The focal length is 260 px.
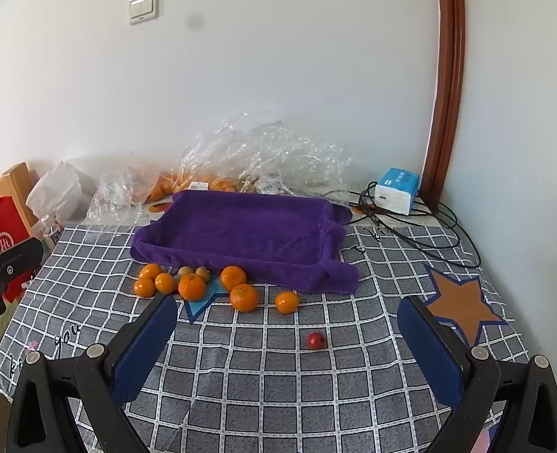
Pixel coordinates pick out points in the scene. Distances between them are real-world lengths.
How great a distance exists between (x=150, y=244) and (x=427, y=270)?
1.641 ft

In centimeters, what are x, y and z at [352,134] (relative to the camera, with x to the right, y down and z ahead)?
(19.3, -24.0, 63.2)

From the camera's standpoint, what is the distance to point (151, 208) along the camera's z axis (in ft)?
1.913

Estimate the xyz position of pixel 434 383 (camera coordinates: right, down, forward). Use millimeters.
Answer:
(55, 56, 68)

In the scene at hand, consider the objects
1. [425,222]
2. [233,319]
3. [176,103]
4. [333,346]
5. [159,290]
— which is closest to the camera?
[333,346]

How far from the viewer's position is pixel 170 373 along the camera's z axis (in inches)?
10.46

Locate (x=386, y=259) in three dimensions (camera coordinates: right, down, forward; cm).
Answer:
(19.1, 5.9, 43.3)

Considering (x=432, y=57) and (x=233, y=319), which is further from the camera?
(x=432, y=57)

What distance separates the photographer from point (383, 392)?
9.48 inches

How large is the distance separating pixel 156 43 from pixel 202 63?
0.148 metres

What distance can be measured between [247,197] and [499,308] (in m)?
0.555

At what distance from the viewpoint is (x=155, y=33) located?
47.6 cm

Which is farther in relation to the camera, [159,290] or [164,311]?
[159,290]

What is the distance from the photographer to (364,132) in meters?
0.627

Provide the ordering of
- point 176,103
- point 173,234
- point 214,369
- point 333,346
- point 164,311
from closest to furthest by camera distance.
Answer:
point 164,311, point 214,369, point 333,346, point 173,234, point 176,103

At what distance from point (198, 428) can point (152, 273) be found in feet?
0.826

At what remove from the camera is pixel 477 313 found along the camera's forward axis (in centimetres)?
31.0

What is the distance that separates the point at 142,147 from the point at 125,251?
35.5cm

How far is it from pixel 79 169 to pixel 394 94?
3.290 ft

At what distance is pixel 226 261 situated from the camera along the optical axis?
1.296 feet

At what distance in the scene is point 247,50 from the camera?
0.521 m

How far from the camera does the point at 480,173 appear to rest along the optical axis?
0.462m
